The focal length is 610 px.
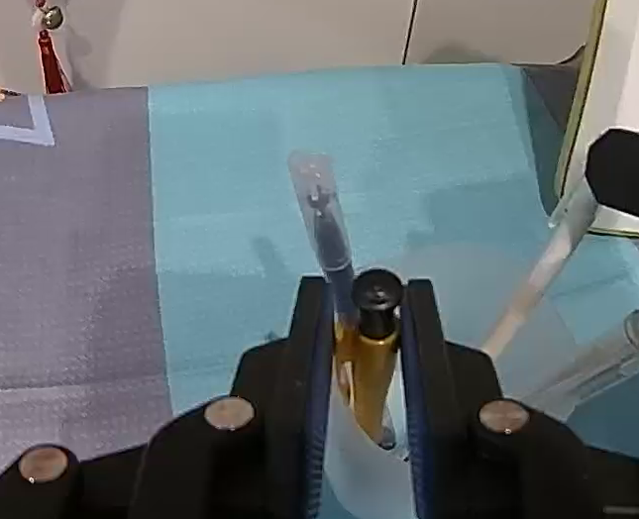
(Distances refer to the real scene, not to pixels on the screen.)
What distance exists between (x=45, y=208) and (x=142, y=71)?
0.340m

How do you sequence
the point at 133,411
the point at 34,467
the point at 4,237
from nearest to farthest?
1. the point at 34,467
2. the point at 133,411
3. the point at 4,237

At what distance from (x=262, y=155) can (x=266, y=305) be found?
0.315 ft

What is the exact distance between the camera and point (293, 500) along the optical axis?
0.246 ft

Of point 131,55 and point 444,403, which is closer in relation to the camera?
point 444,403

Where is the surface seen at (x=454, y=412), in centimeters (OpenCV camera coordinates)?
(1.9, 2.3, 8.6)

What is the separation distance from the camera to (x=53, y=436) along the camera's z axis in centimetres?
23.0

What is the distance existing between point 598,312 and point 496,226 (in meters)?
0.071

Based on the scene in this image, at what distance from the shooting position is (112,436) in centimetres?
23.4

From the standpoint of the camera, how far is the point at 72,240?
0.288 m

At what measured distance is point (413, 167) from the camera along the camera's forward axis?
0.334m

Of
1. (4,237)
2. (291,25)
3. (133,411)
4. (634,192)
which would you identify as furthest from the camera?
(291,25)

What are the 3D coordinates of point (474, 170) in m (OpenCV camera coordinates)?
(0.088, -0.049, 0.334)

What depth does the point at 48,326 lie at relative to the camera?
25.9 cm

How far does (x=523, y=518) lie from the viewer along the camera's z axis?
0.064 metres

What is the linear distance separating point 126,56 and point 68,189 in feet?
1.050

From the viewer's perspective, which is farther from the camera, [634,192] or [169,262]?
[169,262]

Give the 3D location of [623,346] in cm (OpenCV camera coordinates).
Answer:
(7.4, 2.4, 13.6)

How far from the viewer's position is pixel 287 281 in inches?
11.23

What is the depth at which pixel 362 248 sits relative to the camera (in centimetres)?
29.9

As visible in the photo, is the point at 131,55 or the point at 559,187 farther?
the point at 131,55

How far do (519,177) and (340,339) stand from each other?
24.4 cm
